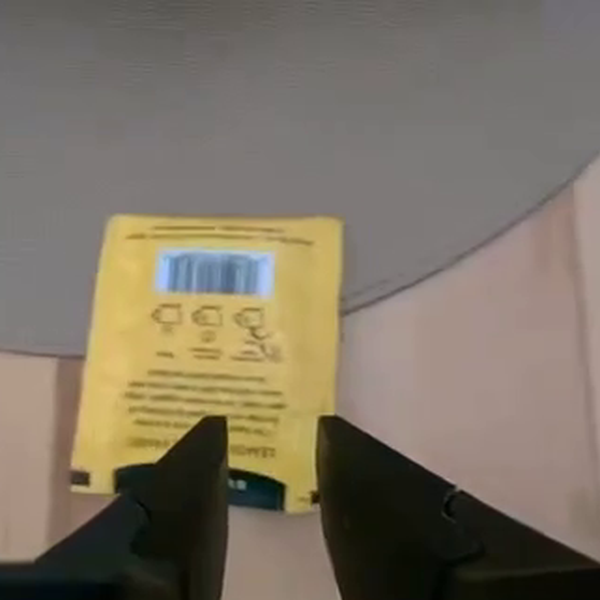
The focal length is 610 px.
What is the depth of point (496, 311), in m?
0.157
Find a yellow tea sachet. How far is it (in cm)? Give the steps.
Location: (215, 356)
Opposite edges: (88, 343), (338, 368)
Size in the image = √((338 - 88)² + (368 - 343)²) = 251 px
Actual size ≈ 6.5 cm
Distance from the camera = focal length · actual size / size in the image = 610 · 6.5 / 251 = 15.8 cm
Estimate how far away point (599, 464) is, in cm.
14.7
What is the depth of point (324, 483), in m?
0.098
